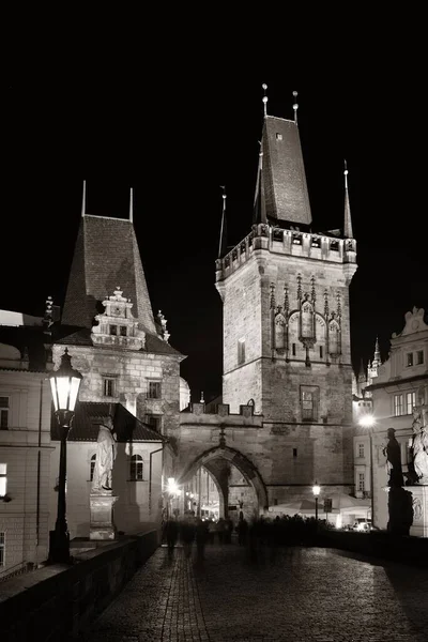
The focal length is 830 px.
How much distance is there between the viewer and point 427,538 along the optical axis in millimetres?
17016

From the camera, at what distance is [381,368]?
40.4m

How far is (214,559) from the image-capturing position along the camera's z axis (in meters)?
21.9

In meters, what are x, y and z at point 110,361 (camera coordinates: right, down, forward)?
(-4.94, 1.92, 39.53)

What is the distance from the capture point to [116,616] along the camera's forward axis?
416 inches

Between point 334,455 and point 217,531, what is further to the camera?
point 334,455

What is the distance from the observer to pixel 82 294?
41938mm

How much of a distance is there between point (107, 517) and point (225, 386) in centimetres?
3076

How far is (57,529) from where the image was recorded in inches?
414

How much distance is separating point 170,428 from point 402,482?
21.2m

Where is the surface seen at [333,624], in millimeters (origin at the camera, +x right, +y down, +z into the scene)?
(1447, 3680, 10031)

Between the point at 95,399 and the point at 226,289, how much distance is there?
15180 mm

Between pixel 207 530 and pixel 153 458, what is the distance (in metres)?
7.70

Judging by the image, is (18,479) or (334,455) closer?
(18,479)

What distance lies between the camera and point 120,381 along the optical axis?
39531 mm

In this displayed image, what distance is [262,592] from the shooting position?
1351 cm

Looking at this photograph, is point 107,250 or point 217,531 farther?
point 107,250

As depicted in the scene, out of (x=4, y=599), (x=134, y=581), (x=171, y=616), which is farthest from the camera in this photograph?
(x=134, y=581)

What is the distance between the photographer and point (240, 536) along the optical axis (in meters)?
30.2

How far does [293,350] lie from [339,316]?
3.72 metres

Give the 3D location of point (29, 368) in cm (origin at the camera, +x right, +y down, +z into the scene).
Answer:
(-677, 175, 3034)

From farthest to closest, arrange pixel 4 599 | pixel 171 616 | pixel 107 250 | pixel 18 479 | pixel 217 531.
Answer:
pixel 107 250
pixel 217 531
pixel 18 479
pixel 171 616
pixel 4 599

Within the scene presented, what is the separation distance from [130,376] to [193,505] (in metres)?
36.4
